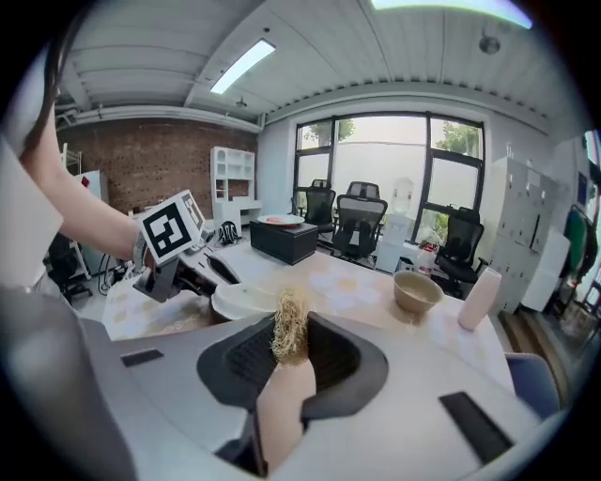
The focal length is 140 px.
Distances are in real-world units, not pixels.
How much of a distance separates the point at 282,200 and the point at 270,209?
0.432 metres

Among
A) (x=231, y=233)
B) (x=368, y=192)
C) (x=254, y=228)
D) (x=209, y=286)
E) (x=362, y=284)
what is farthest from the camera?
(x=231, y=233)

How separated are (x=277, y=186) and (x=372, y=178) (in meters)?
1.995

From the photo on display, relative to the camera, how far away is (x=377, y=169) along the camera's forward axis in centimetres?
204.3

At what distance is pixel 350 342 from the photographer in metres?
0.059

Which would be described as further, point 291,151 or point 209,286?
point 291,151

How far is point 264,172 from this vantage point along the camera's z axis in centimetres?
322.7

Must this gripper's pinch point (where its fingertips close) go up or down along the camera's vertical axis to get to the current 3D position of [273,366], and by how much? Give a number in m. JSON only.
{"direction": "down", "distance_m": 0.042}

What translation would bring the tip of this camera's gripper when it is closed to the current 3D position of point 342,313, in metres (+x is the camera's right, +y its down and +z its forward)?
(0.092, 0.077, 0.133)

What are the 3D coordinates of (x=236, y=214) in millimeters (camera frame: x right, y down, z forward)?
(-1276, -601, 2832)

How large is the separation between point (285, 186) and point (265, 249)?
2.812 metres

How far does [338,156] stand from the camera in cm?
240.3

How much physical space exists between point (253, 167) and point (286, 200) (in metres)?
1.210

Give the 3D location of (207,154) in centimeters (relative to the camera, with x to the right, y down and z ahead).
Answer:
(-184.0, -182.4, 235.0)

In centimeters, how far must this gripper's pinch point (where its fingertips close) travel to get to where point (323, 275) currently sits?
26.5

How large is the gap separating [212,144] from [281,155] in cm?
149.8

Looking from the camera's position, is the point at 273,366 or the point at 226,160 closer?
the point at 273,366

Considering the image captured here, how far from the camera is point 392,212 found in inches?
65.83

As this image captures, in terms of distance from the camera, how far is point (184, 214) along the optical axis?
0.454 feet

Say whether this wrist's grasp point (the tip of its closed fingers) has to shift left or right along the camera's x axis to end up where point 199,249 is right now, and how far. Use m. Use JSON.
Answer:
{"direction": "left", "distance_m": 0.133}

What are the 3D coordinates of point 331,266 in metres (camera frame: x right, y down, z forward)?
(0.101, 0.069, 0.406)

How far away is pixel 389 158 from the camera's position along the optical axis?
73.86 inches

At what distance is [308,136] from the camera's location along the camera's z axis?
2662 mm

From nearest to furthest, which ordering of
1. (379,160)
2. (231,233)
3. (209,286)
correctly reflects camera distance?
(209,286)
(379,160)
(231,233)

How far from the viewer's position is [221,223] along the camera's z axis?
2.673 m

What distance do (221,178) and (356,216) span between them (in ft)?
8.990

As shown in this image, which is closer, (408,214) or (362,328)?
(362,328)
